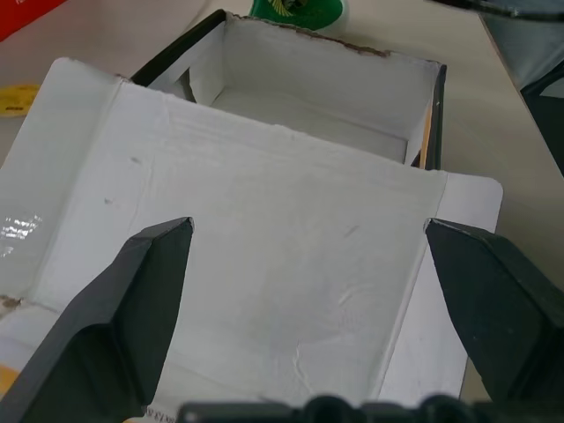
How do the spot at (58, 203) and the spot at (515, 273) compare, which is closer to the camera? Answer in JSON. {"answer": "spot at (515, 273)"}
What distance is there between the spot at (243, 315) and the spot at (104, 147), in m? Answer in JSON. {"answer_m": 0.107}
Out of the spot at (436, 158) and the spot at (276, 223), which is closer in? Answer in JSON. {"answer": "spot at (276, 223)"}
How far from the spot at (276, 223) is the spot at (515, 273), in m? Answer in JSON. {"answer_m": 0.106}
